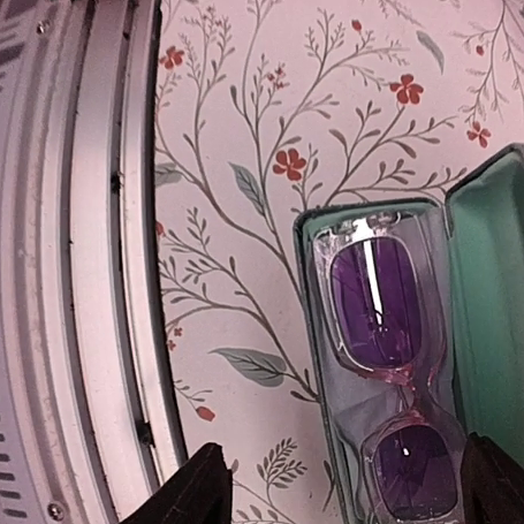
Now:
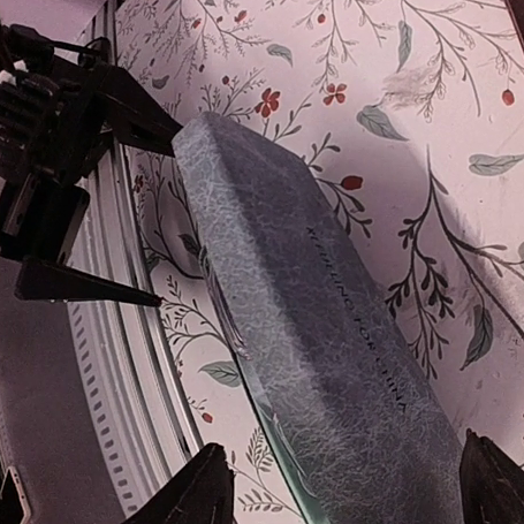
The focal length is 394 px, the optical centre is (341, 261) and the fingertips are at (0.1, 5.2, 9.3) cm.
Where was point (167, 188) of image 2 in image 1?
[227, 93]
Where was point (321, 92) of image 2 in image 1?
[466, 123]
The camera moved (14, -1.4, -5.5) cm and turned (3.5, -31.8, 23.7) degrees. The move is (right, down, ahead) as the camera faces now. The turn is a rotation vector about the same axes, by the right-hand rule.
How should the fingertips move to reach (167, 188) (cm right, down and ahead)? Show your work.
In image 1: (227, 93)
Lens distortion: large, but it mostly cancels out here
Corrected for the turn = (227, 93) rotated by (-3.5, 31.8, -23.7) degrees = (395, 139)
Shift in x = 395 - 167 = 228 px
Pixels from centre = 395 - 341 = 54 px
Depth = (focal length × move right - pixels from centre × move ahead) / shift = (394 × 14 - 54 × (-5.5)) / 228 = (5516 - (-297)) / 228 = 5813 / 228 = 25.5 cm
Right of the camera ≈ -12.2 cm
Down from the camera ≈ -5.1 cm
Offset = (right, down, depth) - fingertips = (-12.2, -5.1, 25.5) - (0.1, 5.2, 9.3) = (-12.3, -10.3, 16.2) cm
Would the fingertips close on that exact spot? no
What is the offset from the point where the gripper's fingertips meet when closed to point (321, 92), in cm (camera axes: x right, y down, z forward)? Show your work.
In image 1: (466, 123)
Lens distortion: large, but it mostly cancels out here
Corrected for the turn = (466, 123) rotated by (-3.5, 31.8, -23.7) degrees = (677, -2)
Shift in x = 677 - 321 = 356 px
Pixels from centre = 677 - 341 = 336 px
Depth = (focal length × move right - pixels from centre × move ahead) / shift = (394 × 14 - 336 × (-5.5)) / 356 = (5516 - (-1848)) / 356 = 7364 / 356 = 20.7 cm
Right of the camera ≈ -1.1 cm
Down from the camera ≈ -9.4 cm
Offset = (right, down, depth) - fingertips = (-1.1, -9.4, 20.7) - (0.1, 5.2, 9.3) = (-1.2, -14.6, 11.4) cm
Would the fingertips close on that exact spot? no
